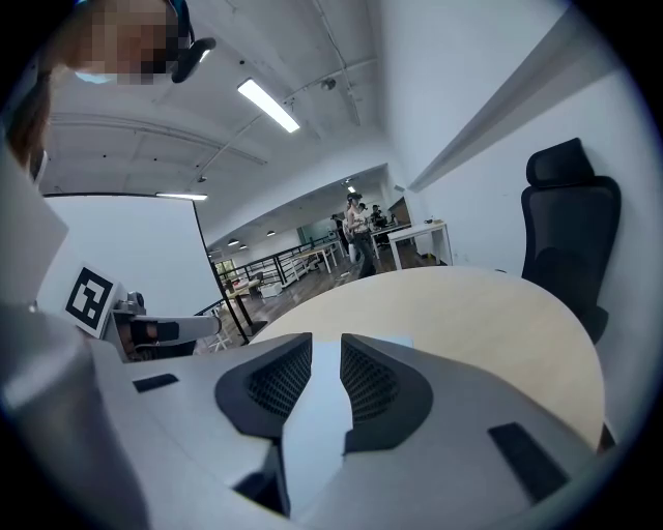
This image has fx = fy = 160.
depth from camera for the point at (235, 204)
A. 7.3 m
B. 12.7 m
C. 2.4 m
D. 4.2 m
D.
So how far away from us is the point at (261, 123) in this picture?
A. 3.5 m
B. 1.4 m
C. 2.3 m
C.
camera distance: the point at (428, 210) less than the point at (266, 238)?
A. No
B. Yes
B.
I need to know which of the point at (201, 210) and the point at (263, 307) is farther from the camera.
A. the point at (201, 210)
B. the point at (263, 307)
A.
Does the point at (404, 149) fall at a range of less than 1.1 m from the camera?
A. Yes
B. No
B.
